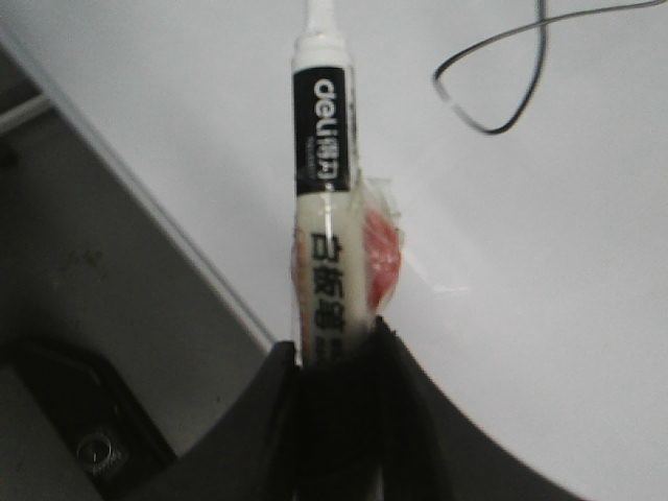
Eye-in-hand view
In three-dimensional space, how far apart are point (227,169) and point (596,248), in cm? About 22.8 cm.
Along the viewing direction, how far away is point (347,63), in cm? 12.0 cm or so.
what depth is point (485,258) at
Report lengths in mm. Depth: 262 mm.
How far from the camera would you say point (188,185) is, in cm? Somewhere near 37.6 cm.
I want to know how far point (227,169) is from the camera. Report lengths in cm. 34.9 cm or so.
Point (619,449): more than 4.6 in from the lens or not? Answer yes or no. Yes
